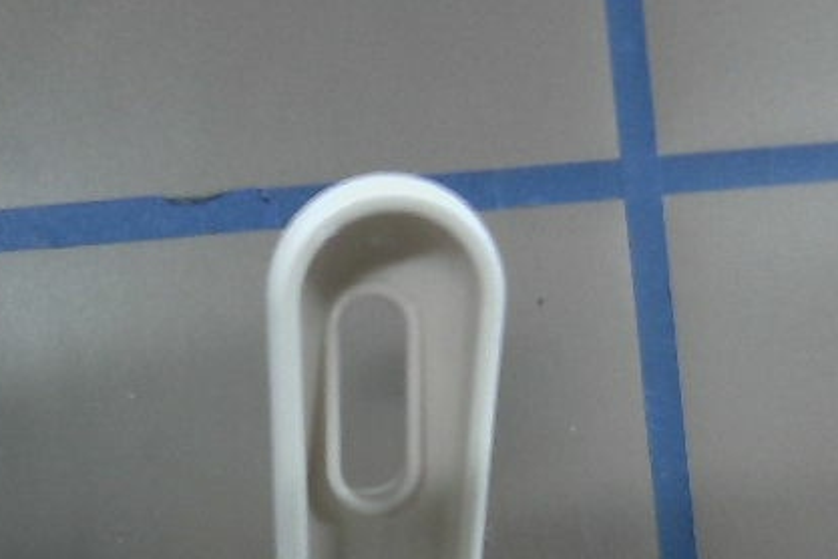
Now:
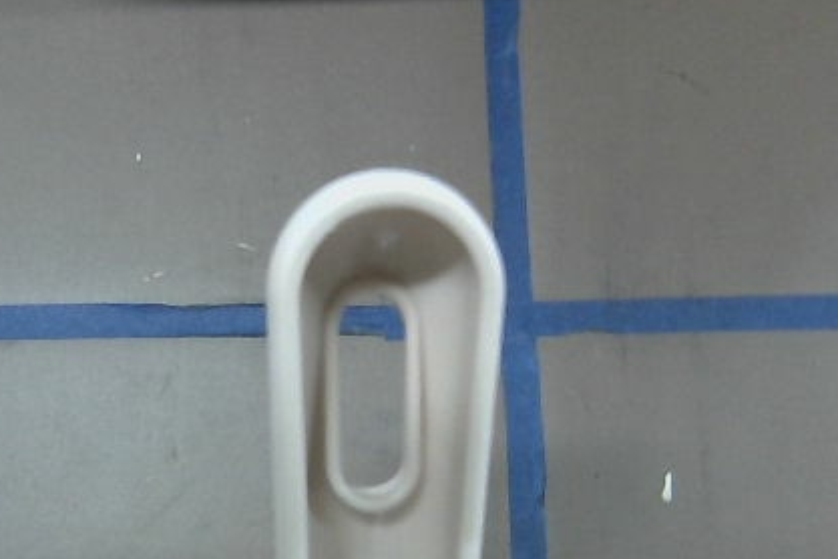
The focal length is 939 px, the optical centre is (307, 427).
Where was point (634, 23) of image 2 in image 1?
out of view
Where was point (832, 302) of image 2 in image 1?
[24, 216]
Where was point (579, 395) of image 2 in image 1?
out of view
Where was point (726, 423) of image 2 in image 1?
out of view
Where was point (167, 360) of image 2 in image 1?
out of view
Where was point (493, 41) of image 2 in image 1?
out of view
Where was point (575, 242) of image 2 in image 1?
out of view
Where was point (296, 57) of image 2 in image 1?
out of view
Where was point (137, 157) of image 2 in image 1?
out of view
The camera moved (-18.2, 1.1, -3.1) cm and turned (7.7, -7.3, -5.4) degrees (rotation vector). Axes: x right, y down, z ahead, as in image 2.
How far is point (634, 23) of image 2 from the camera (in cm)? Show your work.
In image 1: out of view, so can't triangulate
Depth ~ 27.4 cm
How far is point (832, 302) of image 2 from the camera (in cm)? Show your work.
In image 1: (24, 216)
Lens distortion: small
Corrected for the turn = (24, 216) rotated by (-7.7, 7.3, 5.4) degrees = (169, 331)
Disparity in x = 169 - 832 = -663 px
Pixels from centre = 169 - 307 = -138 px
Depth = (focal length * move right - pixels from centre * move ahead) / disparity = (939 * (-18.2) - (-138) * (-3.1)) / (-663) = (-17089.8 - 427.8) / (-663) = -17517.6 / (-663) = 26.4 cm
